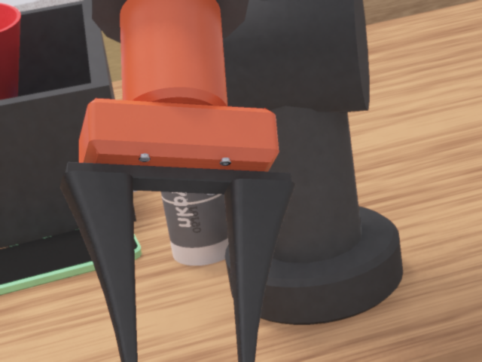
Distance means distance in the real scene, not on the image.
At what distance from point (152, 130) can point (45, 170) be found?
0.480m

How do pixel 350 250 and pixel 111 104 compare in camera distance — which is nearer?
pixel 111 104

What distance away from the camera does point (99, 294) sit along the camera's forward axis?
86.5cm

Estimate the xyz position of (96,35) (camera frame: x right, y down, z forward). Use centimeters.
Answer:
(-13.1, -13.3, 107.0)

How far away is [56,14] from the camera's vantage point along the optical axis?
3.900ft

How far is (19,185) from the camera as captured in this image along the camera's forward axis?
3.107 ft

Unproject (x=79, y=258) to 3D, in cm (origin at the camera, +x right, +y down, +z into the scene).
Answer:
(-12.5, 6.0, 90.7)

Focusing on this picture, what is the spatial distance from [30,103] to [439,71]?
46.7 centimetres

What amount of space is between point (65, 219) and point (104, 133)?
0.499m

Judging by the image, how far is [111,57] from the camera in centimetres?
342.2

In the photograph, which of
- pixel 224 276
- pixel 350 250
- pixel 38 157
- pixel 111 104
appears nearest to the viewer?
pixel 111 104

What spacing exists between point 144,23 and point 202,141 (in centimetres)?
6.2

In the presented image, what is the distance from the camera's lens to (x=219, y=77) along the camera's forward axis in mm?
505

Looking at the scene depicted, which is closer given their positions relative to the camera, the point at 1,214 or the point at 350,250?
the point at 350,250

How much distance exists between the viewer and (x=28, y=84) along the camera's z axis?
3.974 feet

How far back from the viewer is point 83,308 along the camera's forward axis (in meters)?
0.849

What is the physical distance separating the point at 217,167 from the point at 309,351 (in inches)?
11.31

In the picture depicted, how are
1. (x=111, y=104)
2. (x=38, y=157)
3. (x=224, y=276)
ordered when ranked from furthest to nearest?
(x=38, y=157) > (x=224, y=276) > (x=111, y=104)

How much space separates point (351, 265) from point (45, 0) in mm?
4904

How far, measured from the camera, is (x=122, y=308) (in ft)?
1.503

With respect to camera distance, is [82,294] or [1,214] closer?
[82,294]

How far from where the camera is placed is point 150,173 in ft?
1.595

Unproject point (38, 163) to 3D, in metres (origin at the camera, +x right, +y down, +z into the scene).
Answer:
(-0.163, -0.014, 0.942)
